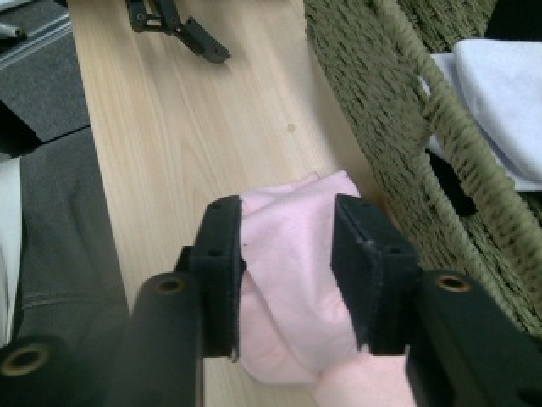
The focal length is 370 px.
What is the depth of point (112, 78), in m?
0.31
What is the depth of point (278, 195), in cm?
24.6
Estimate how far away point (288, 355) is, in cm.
22.4
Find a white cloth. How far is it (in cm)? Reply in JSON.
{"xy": [541, 109], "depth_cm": 19.2}
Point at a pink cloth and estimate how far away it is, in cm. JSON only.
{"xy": [290, 280], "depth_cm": 20.9}
